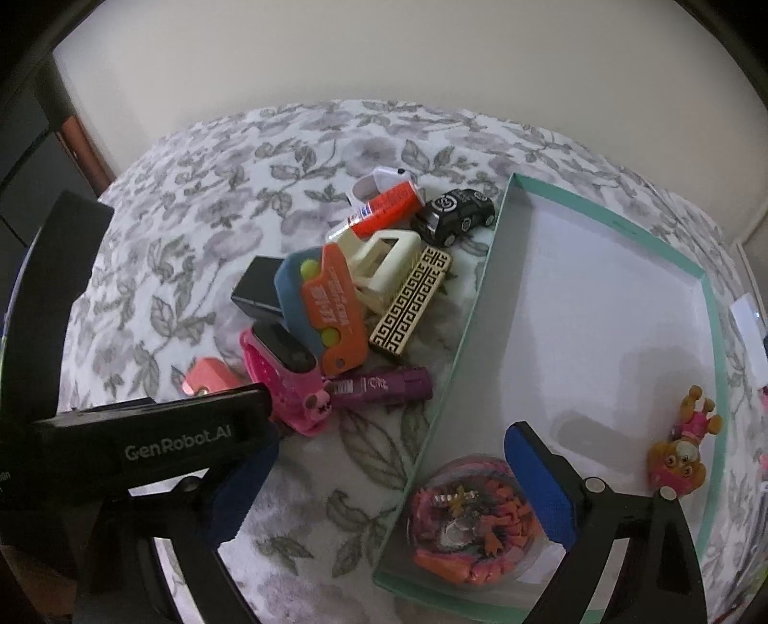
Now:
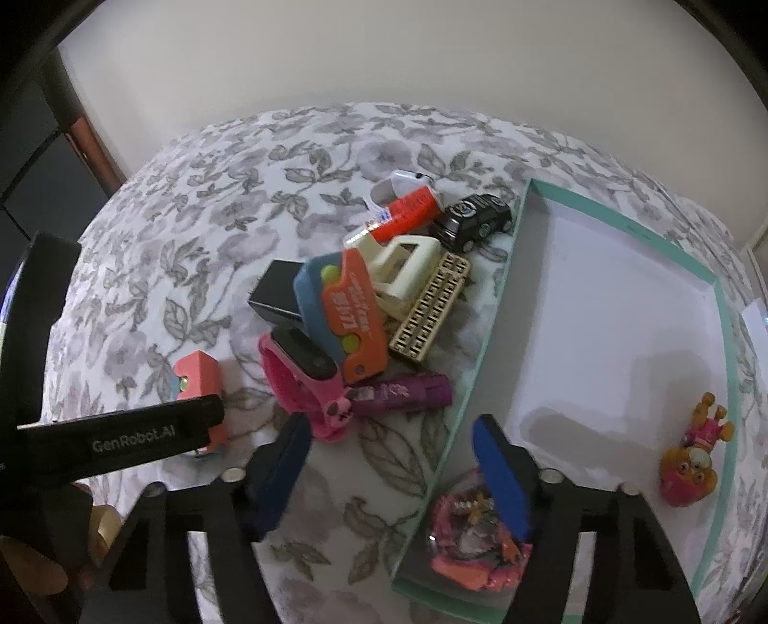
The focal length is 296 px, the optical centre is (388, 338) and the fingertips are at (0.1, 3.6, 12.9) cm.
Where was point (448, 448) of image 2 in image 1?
[426, 441]
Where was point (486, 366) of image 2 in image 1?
[466, 360]
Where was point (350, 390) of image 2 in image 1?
[329, 383]
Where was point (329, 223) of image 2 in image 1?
[312, 219]
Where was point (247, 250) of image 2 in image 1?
[232, 247]
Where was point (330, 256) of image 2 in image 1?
[309, 251]
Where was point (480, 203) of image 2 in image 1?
[461, 198]
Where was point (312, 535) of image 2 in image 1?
[294, 529]
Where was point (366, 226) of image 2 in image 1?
[347, 221]
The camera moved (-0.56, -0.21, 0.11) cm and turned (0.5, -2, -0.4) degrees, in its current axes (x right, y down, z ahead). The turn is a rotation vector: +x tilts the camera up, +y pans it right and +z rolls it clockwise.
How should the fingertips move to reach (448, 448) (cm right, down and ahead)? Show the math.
In image 1: (426, 441)
Lens distortion: too large to triangulate
Depth ≈ 12.2 cm
Right of the camera ≈ 2.6 cm
Down from the camera ≈ 4.8 cm
Offset = (right, down, depth) − fingertips = (2.6, 4.8, 12.2) − (0.1, 3.6, 12.9) = (2.5, 1.2, -0.7) cm
Between the fingers? maybe
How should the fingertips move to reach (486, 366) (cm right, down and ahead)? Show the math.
In image 1: (466, 360)
Lens distortion: small
With the camera's turn undone = (466, 360) rotated by (-0.5, 2, 0.4) degrees = (477, 363)
Parallax in x = 477 − 486 = -9 px, too small to triangulate
Depth ≈ 16.8 cm
Right of the camera ≈ 5.8 cm
Down from the camera ≈ 1.7 cm
Offset = (right, down, depth) − fingertips = (5.8, 1.7, 16.8) − (0.1, 3.6, 12.9) = (5.7, -1.9, 3.9) cm
Between the fingers? no
